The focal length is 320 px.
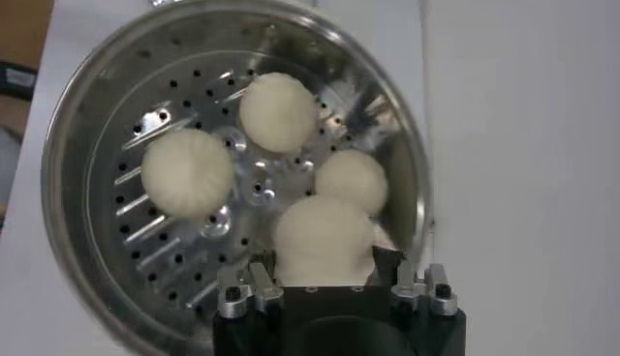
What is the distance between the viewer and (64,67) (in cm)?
41.6

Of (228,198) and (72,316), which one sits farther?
(72,316)

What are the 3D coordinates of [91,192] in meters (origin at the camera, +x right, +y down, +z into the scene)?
(-0.175, 0.008, 0.251)

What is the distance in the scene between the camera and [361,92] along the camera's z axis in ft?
1.103

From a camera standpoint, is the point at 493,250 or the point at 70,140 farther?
the point at 493,250

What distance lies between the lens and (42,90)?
402 mm

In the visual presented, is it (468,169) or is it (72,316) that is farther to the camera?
(468,169)

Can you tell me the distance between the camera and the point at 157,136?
285mm

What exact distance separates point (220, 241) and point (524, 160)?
41.0cm

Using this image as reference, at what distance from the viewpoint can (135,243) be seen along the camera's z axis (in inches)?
10.26

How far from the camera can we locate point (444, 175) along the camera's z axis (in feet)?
1.842

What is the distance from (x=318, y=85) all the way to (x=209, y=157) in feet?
0.504

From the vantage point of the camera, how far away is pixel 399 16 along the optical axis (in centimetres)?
62.7

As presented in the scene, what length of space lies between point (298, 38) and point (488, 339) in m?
0.457

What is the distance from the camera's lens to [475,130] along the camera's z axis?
1.686 feet

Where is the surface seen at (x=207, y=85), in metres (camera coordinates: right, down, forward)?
(-0.103, -0.093, 0.311)

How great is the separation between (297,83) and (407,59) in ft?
1.296

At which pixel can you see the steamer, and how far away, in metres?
(88, 126), 0.237 metres
